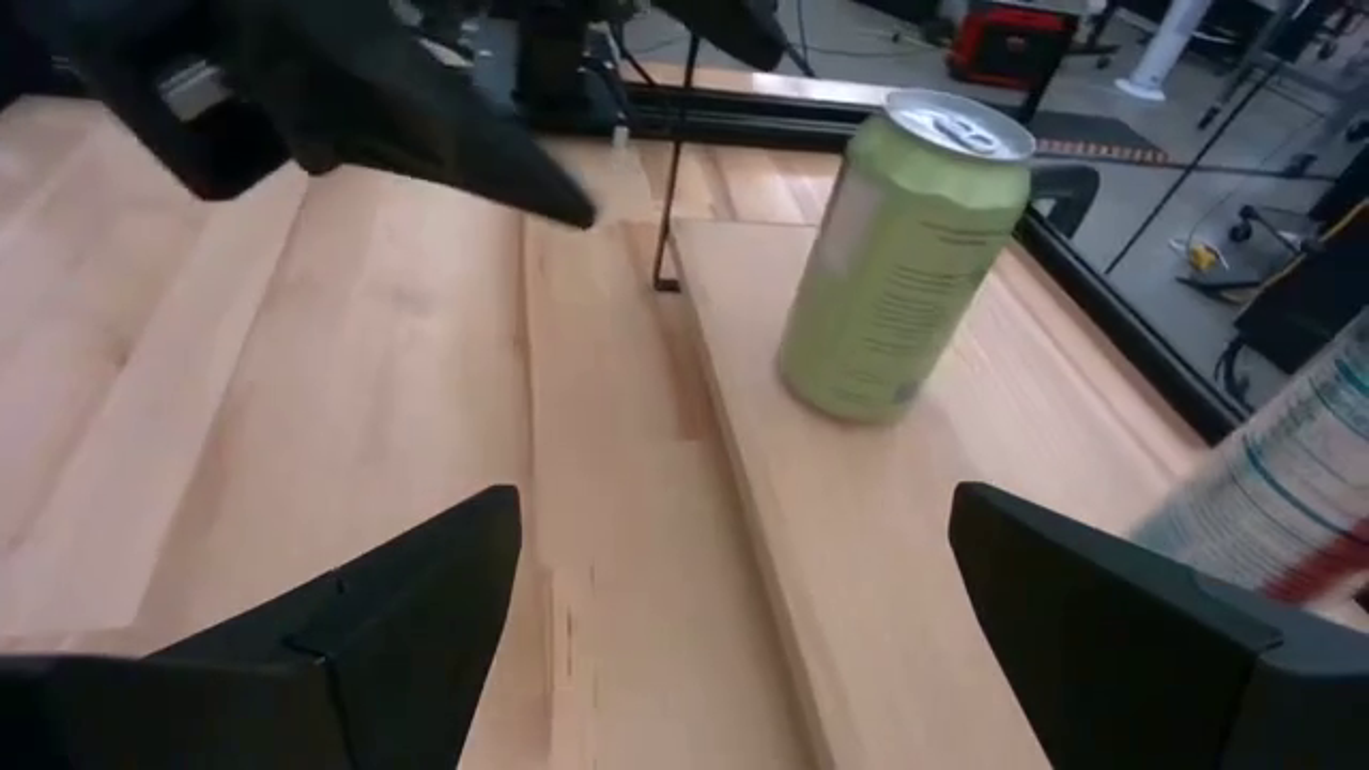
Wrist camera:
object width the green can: 60 millimeters
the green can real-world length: 129 millimeters
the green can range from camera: 238 millimeters
